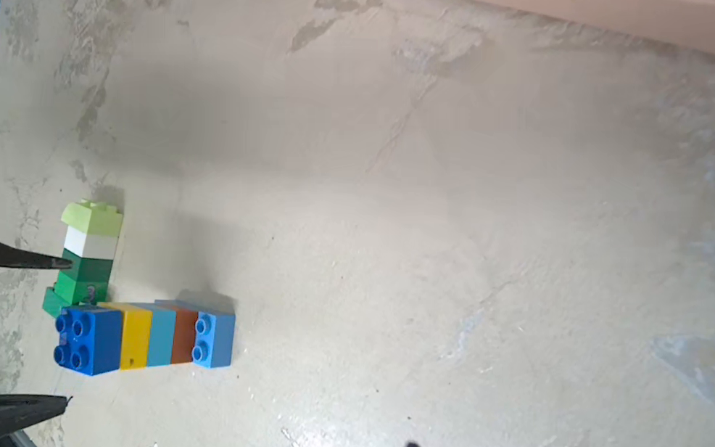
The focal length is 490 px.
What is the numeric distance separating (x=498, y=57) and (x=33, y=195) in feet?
1.559

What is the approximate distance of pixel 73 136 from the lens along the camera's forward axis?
0.447 metres

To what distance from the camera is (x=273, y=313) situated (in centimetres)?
30.3

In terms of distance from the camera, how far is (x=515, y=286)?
0.806 ft

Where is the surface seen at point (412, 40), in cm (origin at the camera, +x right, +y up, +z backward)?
(2.7, 9.4, -28.3)

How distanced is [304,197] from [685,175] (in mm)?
172

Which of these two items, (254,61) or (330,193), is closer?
(330,193)

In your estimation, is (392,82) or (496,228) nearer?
(496,228)

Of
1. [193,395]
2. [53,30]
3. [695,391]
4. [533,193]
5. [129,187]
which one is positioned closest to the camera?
[695,391]

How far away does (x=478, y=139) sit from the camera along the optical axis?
260 mm

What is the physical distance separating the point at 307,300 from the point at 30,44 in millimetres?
503

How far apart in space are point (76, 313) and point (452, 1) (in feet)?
0.840

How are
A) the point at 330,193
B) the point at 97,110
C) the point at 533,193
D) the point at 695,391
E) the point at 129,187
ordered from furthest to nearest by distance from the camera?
the point at 97,110 > the point at 129,187 > the point at 330,193 > the point at 533,193 > the point at 695,391

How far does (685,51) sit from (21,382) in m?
0.560

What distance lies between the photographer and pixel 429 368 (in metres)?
0.258

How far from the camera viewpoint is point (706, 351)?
0.707 ft

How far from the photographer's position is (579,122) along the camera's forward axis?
24.2 centimetres

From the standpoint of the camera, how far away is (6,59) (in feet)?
1.818

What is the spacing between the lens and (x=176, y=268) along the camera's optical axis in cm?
35.0

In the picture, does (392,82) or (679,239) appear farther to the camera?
(392,82)

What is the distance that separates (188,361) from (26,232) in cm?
32.1

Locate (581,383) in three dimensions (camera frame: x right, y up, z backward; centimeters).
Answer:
(8.6, -6.0, -23.0)

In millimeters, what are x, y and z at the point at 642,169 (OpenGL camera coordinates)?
(108, 20, -230)
